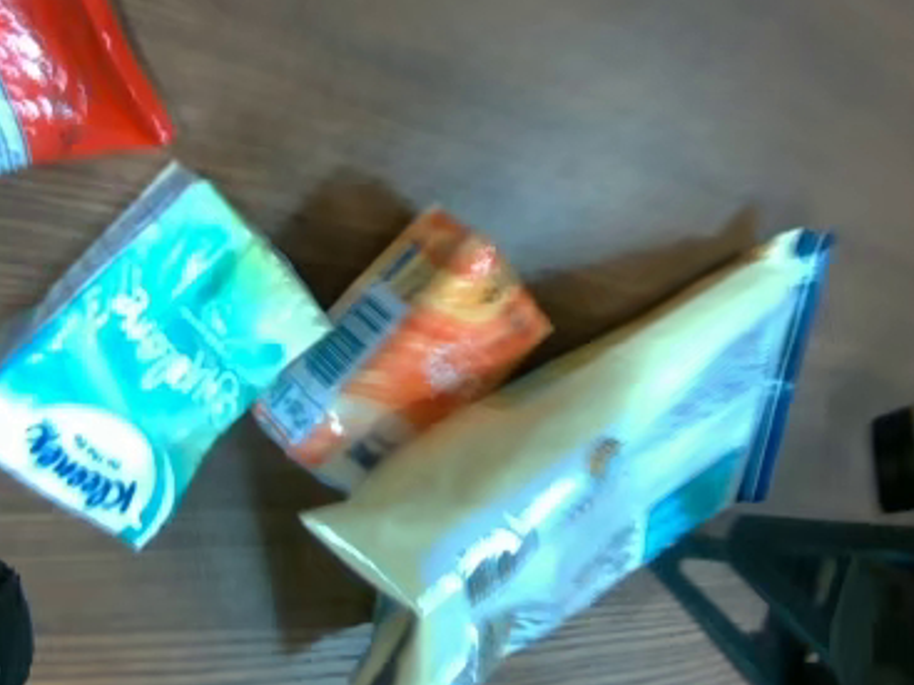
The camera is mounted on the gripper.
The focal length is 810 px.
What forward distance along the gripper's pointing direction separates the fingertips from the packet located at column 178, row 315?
Measured along the approach axis, the fingertips are short of the packet located at column 178, row 315 by 8.8 cm.
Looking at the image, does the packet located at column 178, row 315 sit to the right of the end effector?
No.
